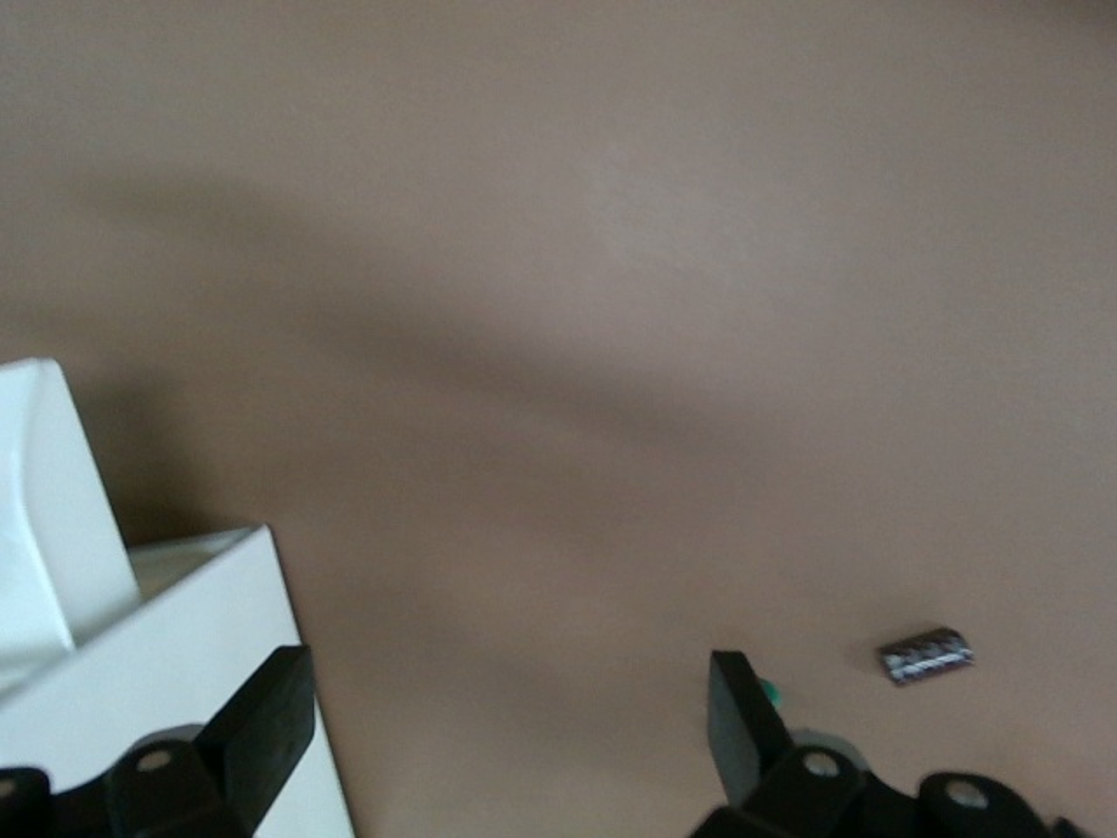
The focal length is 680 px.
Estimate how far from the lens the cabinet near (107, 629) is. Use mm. ~395 millimetres
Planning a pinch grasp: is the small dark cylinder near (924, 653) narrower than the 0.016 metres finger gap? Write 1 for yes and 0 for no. 0
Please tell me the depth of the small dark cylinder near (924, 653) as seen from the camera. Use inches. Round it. ~21 inches
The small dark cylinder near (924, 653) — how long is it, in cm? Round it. ~7 centimetres
